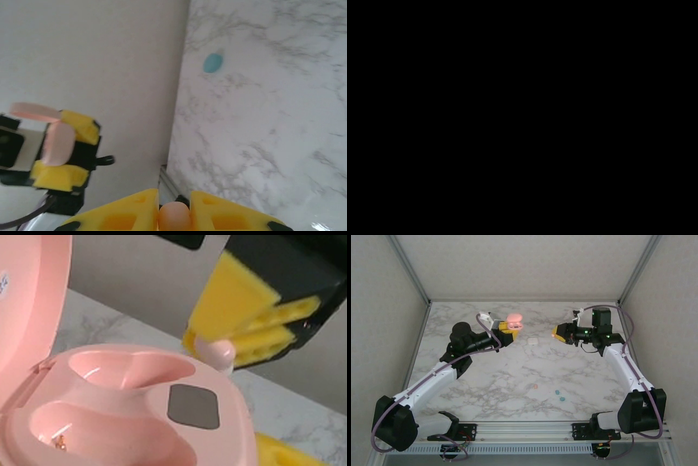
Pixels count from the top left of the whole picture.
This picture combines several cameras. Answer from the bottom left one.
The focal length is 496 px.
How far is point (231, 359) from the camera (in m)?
0.237
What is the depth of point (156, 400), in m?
0.082
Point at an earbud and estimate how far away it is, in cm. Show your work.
Location: (217, 350)
Endpoints: (195, 354), (234, 357)
Span in pixels = sqrt((234 - 195)^2 + (357 - 354)^2) = 39 px
Physical span: about 1.8 cm
Depth = focal length * physical span / span in pixels = 496 * 1.8 / 39 = 22.9 cm
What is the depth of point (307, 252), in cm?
24.4
